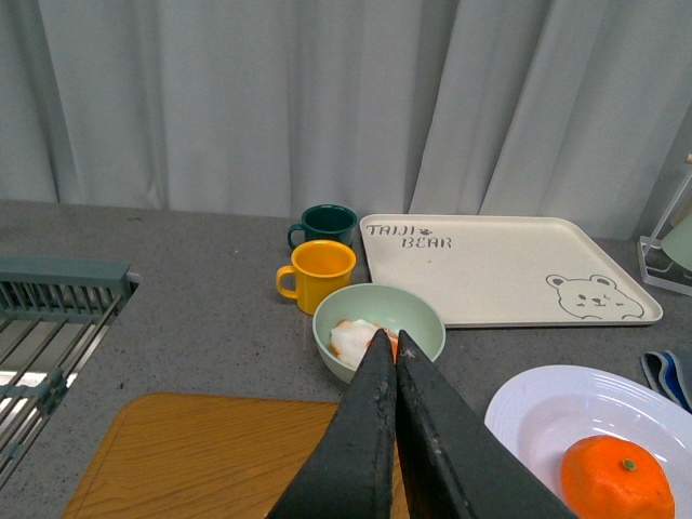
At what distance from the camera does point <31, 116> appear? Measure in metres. 0.648
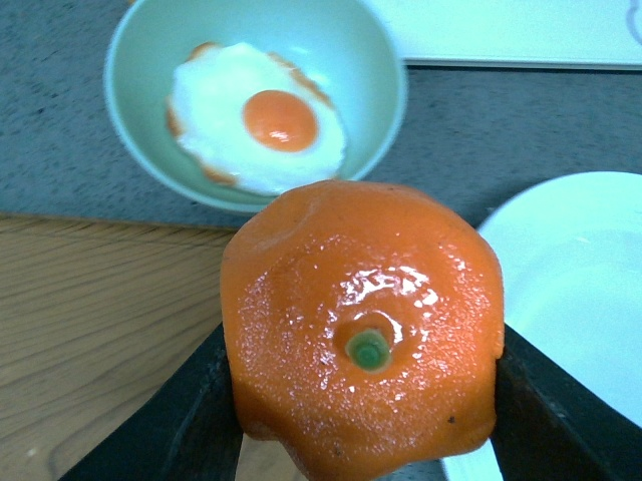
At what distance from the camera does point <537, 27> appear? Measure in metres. 0.273
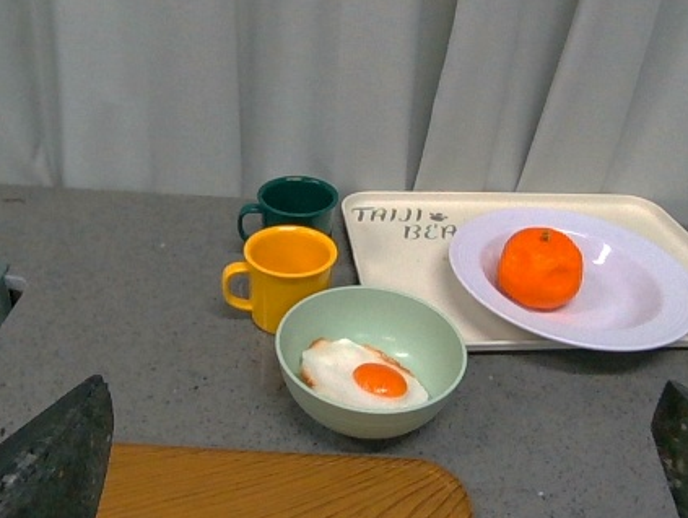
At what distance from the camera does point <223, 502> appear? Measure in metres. 0.384
